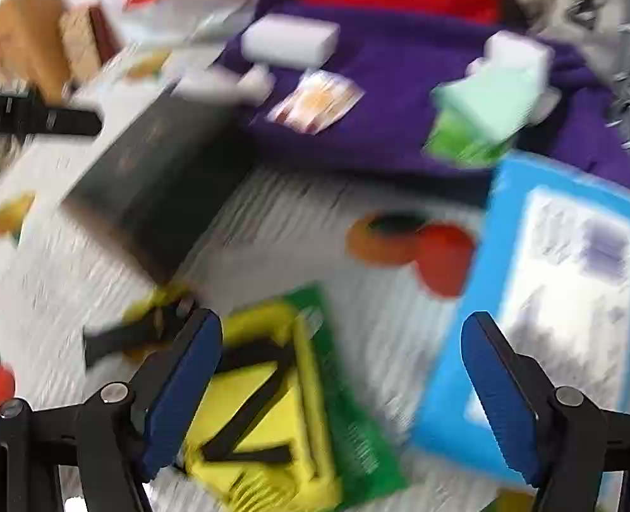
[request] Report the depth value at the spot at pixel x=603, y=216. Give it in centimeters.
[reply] I'd say 15.4 cm.
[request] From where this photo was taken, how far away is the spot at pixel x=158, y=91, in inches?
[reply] I'd estimate 14.8 in.
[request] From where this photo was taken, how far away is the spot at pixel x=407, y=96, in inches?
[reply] About 11.9 in.
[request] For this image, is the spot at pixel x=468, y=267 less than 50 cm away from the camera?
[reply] Yes.
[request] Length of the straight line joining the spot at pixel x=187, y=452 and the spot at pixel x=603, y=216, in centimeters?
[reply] My estimate is 23.7 cm.
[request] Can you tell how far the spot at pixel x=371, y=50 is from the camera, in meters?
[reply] Maybe 0.348 m.
